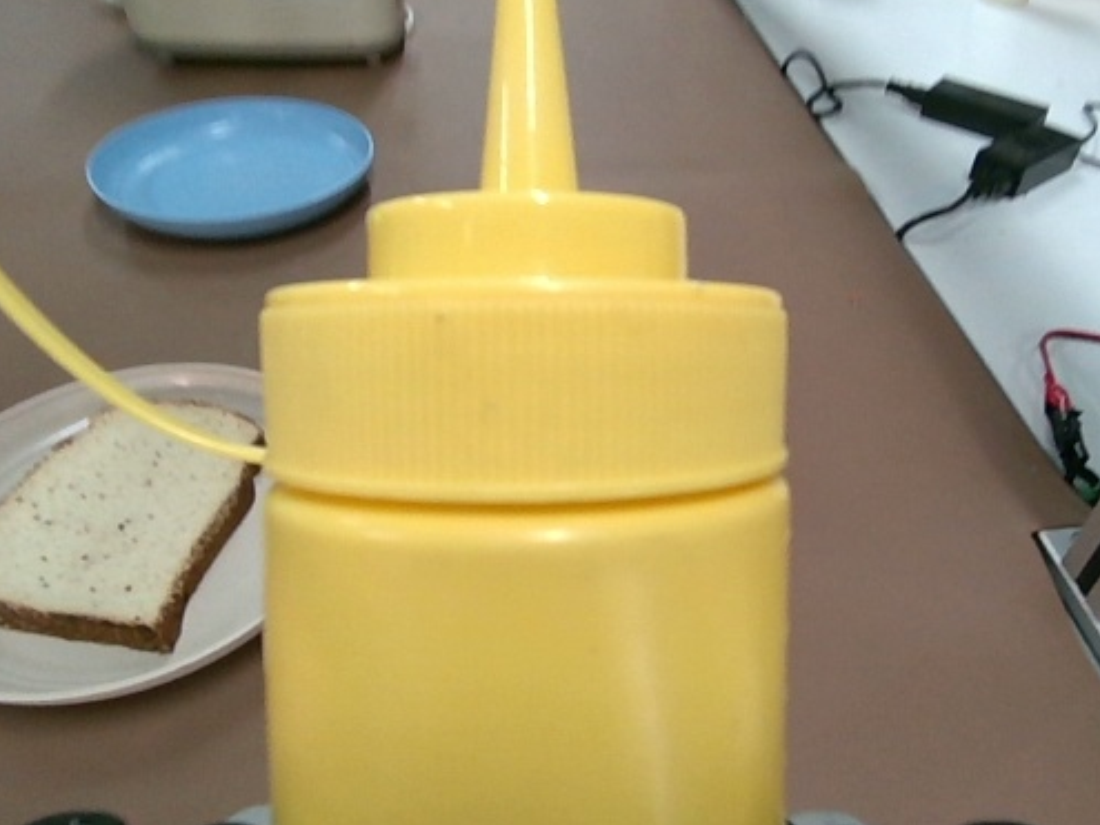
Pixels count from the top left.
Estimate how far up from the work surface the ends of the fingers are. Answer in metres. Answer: 0.164 m.
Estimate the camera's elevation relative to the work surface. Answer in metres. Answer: 0.320 m.
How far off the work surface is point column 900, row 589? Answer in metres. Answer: 0.000 m.
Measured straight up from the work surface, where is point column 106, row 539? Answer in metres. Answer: 0.017 m.
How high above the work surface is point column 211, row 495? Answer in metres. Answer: 0.020 m.
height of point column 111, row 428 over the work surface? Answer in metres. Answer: 0.019 m.
